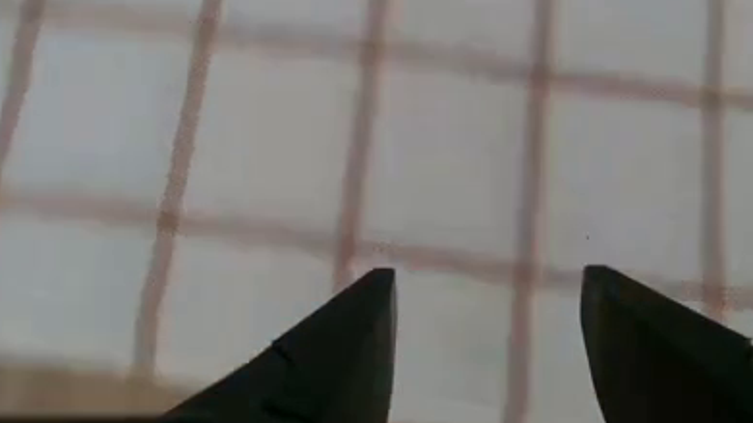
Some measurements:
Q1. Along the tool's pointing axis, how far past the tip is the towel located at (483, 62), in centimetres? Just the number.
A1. 12.1

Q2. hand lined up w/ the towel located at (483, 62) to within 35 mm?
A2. Yes

